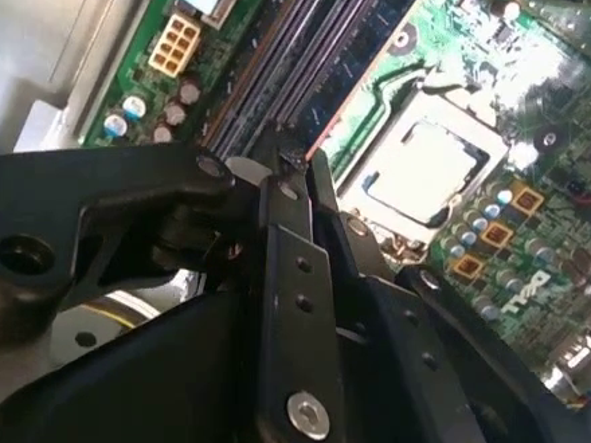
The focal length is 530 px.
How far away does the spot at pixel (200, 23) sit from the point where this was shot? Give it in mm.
approximately 168 mm

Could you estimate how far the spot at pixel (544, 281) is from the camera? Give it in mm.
approximately 250 mm

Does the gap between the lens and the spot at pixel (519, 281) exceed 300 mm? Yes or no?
no

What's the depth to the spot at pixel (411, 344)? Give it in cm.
approximately 8.6 cm

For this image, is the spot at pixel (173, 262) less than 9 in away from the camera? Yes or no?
yes

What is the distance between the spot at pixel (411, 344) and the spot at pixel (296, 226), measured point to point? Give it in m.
approximately 0.037 m

